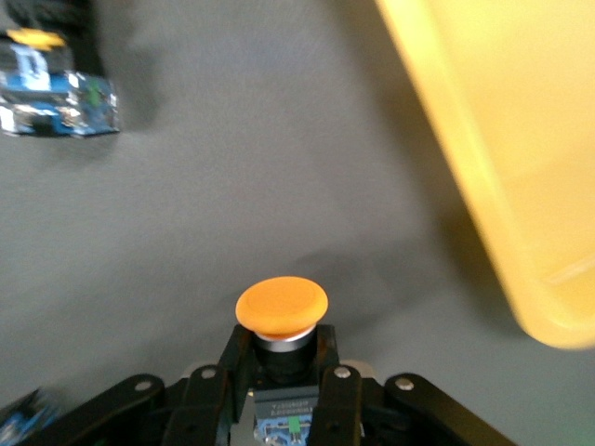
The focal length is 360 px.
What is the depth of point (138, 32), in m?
0.167
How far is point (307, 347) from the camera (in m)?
0.141
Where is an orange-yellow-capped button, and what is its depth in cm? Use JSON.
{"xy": [280, 307], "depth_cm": 14.4}
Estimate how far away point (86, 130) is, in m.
0.150
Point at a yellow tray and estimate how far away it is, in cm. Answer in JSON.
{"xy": [503, 70], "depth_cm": 18.1}
